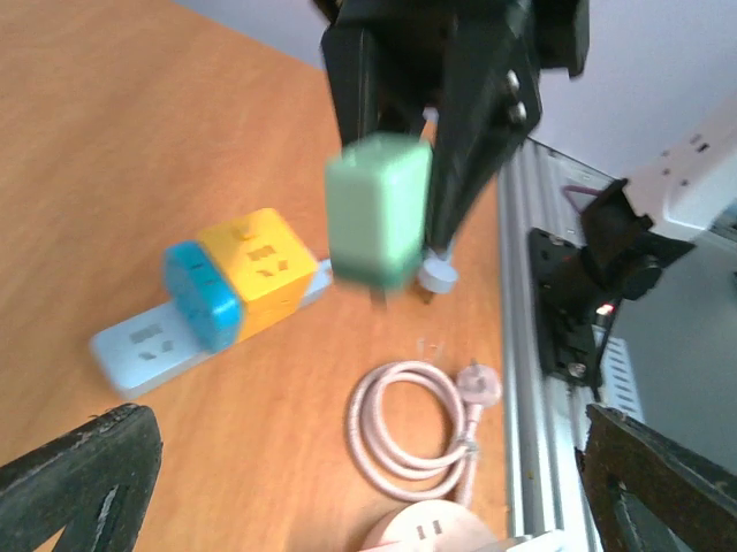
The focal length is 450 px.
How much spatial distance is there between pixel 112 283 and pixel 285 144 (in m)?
0.237

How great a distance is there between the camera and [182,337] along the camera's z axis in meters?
0.300

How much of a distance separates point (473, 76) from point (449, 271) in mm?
285

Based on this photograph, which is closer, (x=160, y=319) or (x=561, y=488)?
(x=160, y=319)

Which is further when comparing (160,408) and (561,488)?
(561,488)

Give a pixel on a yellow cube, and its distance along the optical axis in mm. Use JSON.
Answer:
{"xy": [259, 270], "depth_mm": 281}

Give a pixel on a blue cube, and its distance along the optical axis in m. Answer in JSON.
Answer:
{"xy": [202, 296], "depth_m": 0.259}

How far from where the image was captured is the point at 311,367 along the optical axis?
352 millimetres

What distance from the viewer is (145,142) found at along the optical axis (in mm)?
417

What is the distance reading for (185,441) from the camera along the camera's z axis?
0.290 metres

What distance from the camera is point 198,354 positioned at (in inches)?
11.87

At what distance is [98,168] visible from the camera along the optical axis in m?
0.381

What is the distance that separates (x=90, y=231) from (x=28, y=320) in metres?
0.082

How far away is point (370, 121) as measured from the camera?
176mm

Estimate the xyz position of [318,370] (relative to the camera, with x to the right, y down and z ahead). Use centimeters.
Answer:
(-3.6, 7.7, 35.3)

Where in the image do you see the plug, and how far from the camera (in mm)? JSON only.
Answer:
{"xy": [478, 385], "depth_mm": 368}

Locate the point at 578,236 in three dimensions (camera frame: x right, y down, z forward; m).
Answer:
(0.285, -0.048, 0.599)

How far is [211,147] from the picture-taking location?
17.49 inches

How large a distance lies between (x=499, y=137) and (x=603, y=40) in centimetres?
54.5

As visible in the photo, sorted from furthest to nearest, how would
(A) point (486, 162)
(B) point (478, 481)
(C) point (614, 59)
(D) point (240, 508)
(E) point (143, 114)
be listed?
(C) point (614, 59) > (E) point (143, 114) > (B) point (478, 481) > (D) point (240, 508) > (A) point (486, 162)
